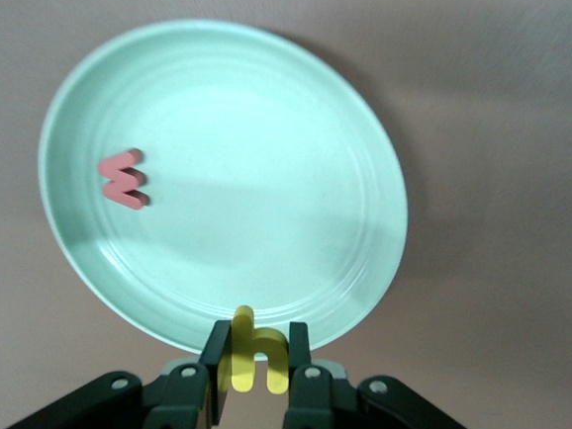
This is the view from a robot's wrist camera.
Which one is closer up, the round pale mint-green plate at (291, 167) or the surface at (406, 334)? round pale mint-green plate at (291, 167)
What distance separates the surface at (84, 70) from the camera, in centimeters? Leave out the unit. 18.0
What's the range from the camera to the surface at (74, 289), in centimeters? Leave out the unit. 28.1
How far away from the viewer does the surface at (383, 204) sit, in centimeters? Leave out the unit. 19.7
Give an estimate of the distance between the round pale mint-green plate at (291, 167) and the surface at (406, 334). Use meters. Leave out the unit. 0.141
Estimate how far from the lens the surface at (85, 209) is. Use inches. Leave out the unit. 9.1
